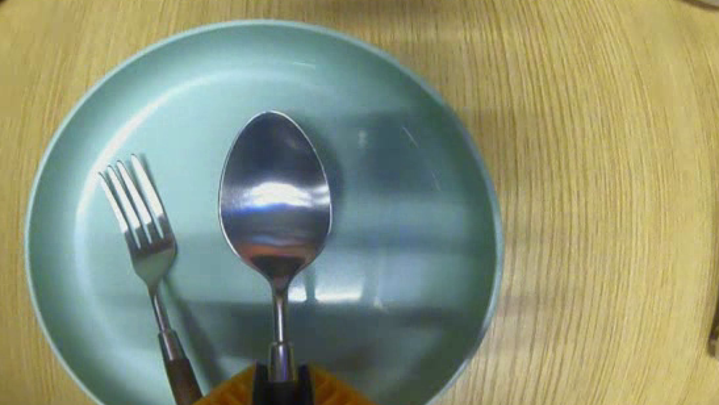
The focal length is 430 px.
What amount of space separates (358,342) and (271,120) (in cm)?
10.9

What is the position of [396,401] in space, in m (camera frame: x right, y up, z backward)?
(0.018, -0.094, -0.161)

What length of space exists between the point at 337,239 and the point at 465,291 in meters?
0.058

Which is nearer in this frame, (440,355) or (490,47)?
(440,355)

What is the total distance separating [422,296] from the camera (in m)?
0.173

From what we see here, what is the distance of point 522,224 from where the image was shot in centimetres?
18.5

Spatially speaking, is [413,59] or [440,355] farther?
[413,59]

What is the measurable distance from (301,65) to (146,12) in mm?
112

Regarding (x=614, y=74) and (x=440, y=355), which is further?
(x=614, y=74)

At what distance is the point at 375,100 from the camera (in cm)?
17.9

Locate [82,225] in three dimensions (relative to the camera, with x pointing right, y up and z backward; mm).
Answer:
(-130, -13, -174)

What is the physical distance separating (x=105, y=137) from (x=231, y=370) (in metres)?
0.138

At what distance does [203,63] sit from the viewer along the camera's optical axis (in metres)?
0.177

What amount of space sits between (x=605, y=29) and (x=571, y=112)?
0.238 ft

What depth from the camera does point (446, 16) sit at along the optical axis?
0.658 ft

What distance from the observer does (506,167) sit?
0.189m

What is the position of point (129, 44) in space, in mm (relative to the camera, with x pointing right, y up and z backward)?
(-124, 102, -199)

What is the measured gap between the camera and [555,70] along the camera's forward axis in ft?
0.639

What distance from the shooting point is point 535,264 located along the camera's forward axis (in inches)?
7.21

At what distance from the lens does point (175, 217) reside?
17.9 centimetres

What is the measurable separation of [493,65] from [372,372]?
17.1 centimetres
